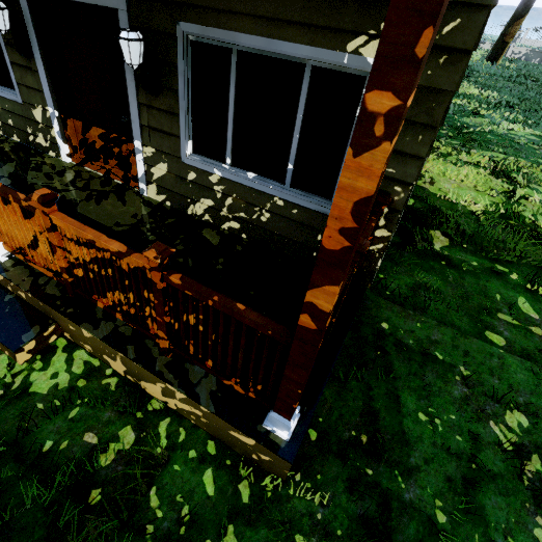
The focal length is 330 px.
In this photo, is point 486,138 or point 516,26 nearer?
point 486,138

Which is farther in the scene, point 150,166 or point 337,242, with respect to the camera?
point 150,166

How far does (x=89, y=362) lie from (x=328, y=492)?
2.25 meters

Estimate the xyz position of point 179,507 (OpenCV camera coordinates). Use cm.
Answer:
(-64, 161, 237)

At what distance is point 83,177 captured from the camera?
15.2 ft

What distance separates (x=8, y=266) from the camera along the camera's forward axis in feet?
10.5

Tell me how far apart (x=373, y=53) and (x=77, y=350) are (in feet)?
11.7

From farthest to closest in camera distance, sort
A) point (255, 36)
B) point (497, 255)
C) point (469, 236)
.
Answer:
point (469, 236) → point (497, 255) → point (255, 36)

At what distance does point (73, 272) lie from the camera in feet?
9.12

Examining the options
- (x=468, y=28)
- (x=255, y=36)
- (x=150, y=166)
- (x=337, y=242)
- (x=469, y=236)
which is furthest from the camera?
(x=469, y=236)

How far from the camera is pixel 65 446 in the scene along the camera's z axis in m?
2.53

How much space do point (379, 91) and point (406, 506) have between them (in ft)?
9.25

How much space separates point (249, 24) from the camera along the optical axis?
270 cm

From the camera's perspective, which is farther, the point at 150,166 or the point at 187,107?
the point at 150,166

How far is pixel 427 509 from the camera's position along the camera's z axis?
8.48 ft

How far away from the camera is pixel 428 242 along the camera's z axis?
5.28 m

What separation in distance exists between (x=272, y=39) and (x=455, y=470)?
380 centimetres

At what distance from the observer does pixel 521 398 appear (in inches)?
133

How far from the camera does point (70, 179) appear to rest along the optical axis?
179 inches

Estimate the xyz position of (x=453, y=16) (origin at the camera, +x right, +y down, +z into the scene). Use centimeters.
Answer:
(119, -168, 214)

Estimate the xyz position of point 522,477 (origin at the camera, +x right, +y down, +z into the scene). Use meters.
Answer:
(1.97, 1.60, 2.83)

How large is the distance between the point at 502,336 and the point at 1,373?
5106 mm

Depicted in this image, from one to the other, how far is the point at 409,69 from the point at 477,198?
694cm
